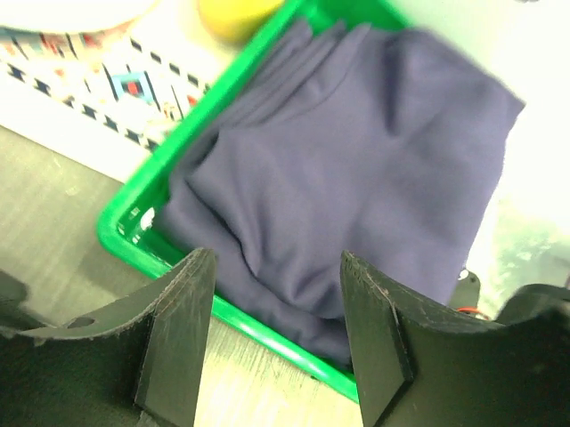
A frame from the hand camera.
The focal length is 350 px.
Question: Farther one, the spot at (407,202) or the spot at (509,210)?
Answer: spot at (509,210)

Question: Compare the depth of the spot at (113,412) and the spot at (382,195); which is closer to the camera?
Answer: spot at (113,412)

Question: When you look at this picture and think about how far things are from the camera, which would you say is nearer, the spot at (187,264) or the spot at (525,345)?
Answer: spot at (525,345)

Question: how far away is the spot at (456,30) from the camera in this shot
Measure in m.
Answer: 0.389

